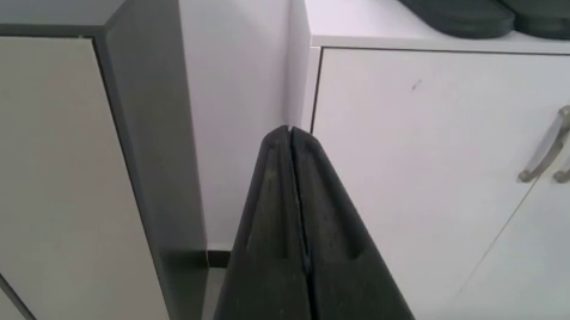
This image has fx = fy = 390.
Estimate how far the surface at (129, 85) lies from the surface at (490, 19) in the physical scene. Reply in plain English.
The vector from the surface at (490, 19) to the surface at (129, 85) has a length of 261 mm.

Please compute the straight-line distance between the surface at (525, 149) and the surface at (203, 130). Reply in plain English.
The distance from the surface at (525, 149) to the surface at (203, 130) is 386 mm.

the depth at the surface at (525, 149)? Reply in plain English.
In this image, the depth of the surface at (525, 149) is roughly 333 mm.

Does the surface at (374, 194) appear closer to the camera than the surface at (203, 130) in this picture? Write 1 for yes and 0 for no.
1

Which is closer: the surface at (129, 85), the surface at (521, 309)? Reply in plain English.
Of the surface at (129, 85) and the surface at (521, 309), nearest the camera position is the surface at (129, 85).

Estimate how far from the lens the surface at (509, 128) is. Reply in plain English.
The camera sees the surface at (509, 128) at a depth of 318 mm.

